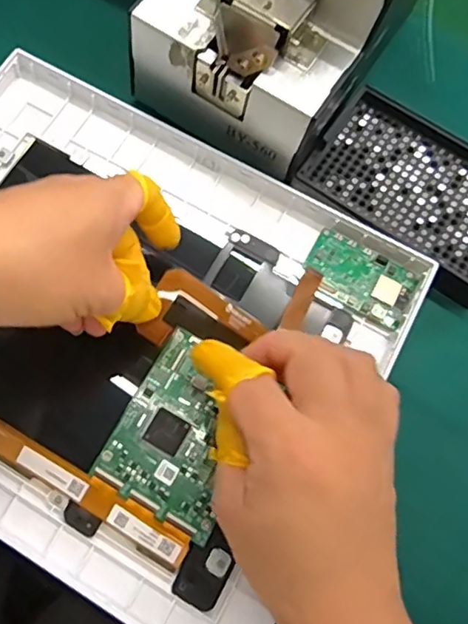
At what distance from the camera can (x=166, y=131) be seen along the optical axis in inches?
13.89

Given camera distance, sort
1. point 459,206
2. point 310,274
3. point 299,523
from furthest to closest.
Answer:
1. point 459,206
2. point 310,274
3. point 299,523

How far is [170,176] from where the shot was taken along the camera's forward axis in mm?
352

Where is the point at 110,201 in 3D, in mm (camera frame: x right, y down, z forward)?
(-55, -49, 237)

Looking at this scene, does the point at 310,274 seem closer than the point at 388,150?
Yes

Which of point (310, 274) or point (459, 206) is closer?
point (310, 274)

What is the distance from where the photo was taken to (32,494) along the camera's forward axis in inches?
11.24

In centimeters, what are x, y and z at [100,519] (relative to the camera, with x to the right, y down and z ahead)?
(-7.0, 10.7, 28.4)

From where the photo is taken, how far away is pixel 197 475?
0.296 metres

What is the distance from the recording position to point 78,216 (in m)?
0.219

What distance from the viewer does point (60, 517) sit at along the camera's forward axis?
0.285 metres

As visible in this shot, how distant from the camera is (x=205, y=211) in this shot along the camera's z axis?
34.8 centimetres

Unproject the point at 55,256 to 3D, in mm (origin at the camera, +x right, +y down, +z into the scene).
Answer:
(-70, -22, 209)

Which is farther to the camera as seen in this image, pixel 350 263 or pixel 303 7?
pixel 350 263

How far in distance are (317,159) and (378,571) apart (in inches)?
9.61

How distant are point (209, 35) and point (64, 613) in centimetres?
49.6

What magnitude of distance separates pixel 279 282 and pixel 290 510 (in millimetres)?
147

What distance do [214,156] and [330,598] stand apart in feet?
0.819

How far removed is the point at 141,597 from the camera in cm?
28.3

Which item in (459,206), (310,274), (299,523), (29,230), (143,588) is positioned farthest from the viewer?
(459,206)

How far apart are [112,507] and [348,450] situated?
0.127m

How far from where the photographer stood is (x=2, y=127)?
0.346m

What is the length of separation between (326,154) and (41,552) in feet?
0.966
